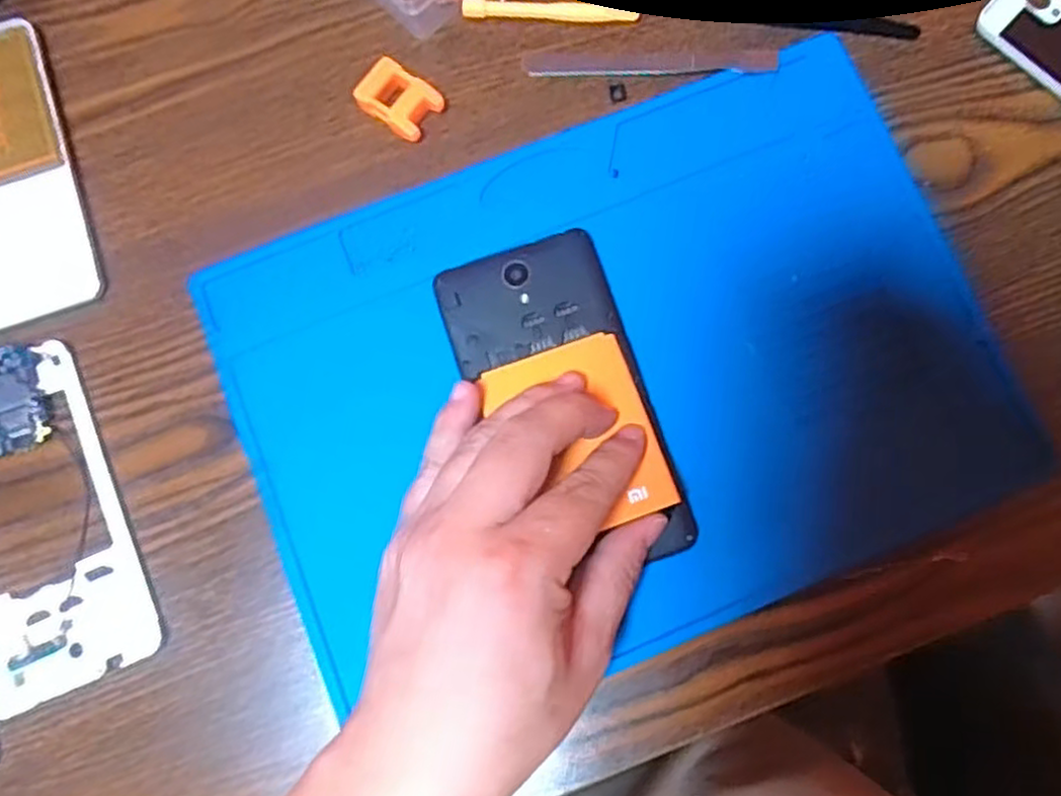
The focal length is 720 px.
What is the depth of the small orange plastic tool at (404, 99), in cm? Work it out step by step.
Opposite edges: (374, 62), (443, 111)
Physical span across the line of sight ≈ 3.9 cm
Span in pixels = √((443 − 374)² + (111 − 62)²) = 85 px
Depth = focal length × physical span ÷ span in pixels = 720 × 3.9 ÷ 85 = 33.0 cm
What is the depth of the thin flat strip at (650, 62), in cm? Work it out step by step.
Opposite edges: (522, 65), (778, 62)
Physical span across the line of sight ≈ 12.1 cm
Span in pixels = √((778 − 522)² + (65 − 62)²) = 256 px
Depth = focal length × physical span ÷ span in pixels = 720 × 12.1 ÷ 256 = 34.0 cm
